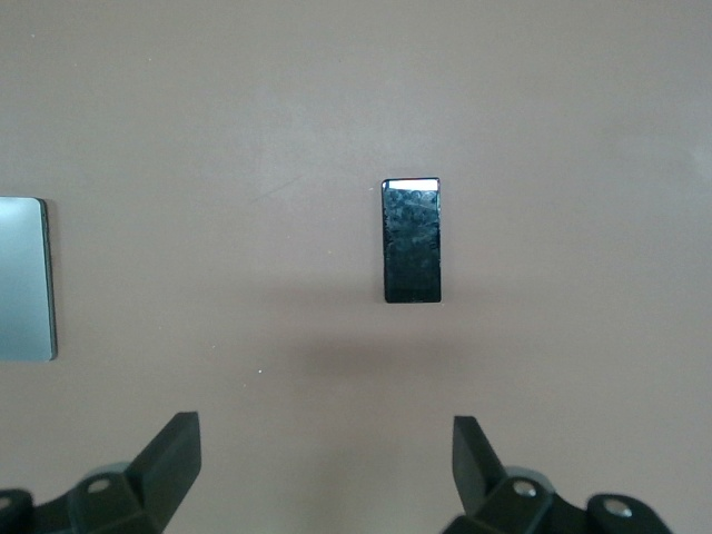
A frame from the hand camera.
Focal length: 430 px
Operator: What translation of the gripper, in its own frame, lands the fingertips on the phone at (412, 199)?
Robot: 8.0 cm right, 10.1 cm up and 38.2 cm forward
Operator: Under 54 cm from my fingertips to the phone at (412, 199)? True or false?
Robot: true
